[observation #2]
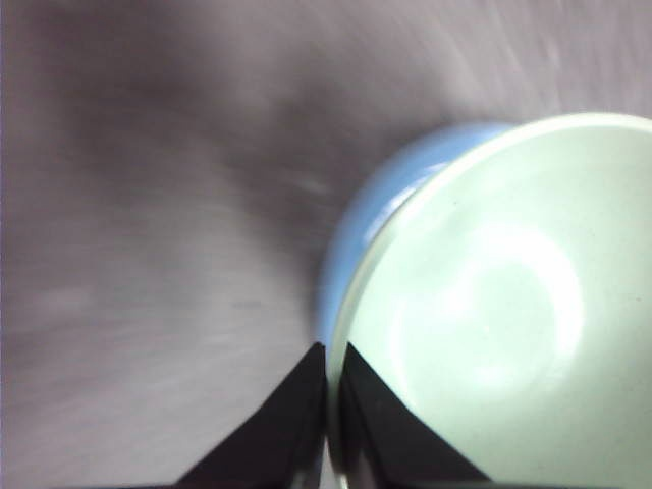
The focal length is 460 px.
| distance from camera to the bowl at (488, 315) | 7 in. |
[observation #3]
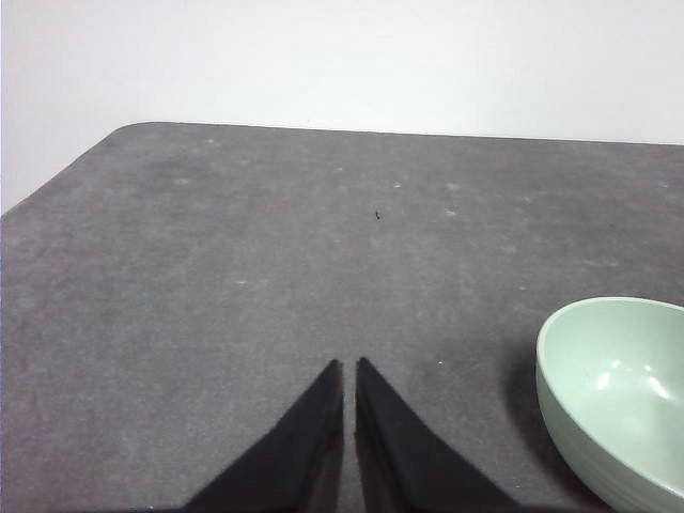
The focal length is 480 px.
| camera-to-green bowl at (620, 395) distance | 11 in. |
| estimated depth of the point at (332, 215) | 19 in. |
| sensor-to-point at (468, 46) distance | 26 in. |
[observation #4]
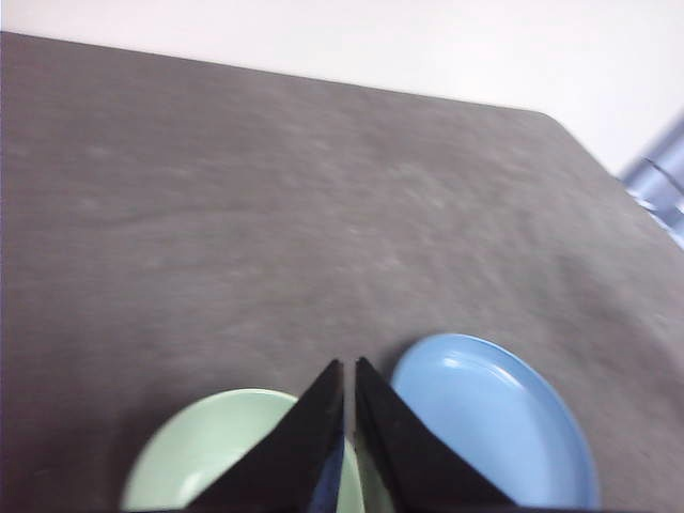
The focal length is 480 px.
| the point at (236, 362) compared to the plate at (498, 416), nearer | The point at (236, 362). |
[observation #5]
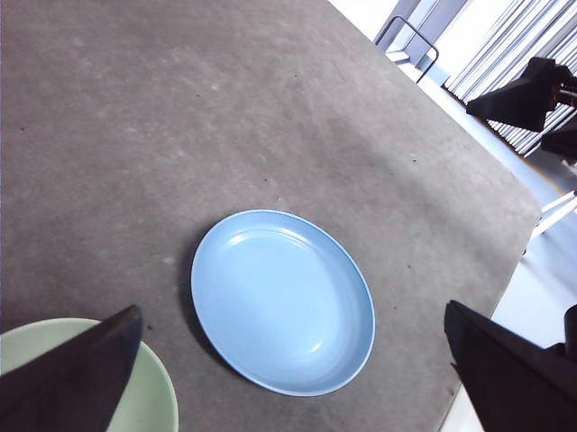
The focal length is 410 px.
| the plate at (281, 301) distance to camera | 17 in. |
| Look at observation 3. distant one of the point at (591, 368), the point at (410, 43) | The point at (410, 43). |
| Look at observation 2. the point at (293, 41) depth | 10 in. |
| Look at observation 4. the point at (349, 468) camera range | 13 in. |
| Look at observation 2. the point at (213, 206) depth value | 9 in. |
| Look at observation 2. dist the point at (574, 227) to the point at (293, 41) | 7 in. |
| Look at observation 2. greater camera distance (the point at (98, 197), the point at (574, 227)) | The point at (98, 197). |
